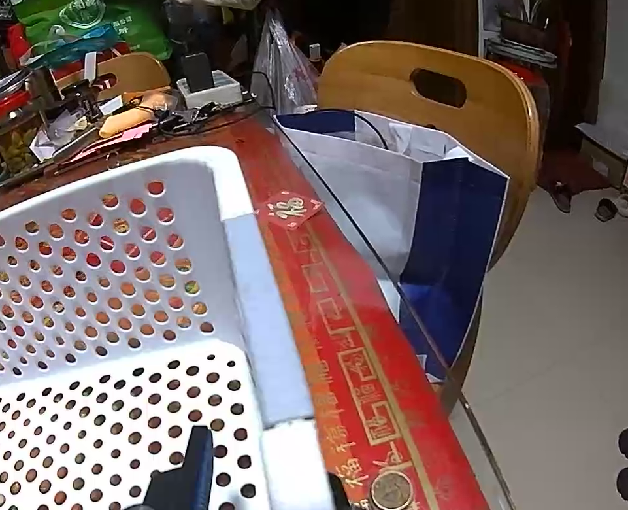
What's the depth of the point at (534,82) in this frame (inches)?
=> 59.0 inches.
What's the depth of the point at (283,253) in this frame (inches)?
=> 12.5 inches.
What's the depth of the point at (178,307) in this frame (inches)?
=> 8.4 inches.
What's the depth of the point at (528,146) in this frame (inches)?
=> 15.4 inches.
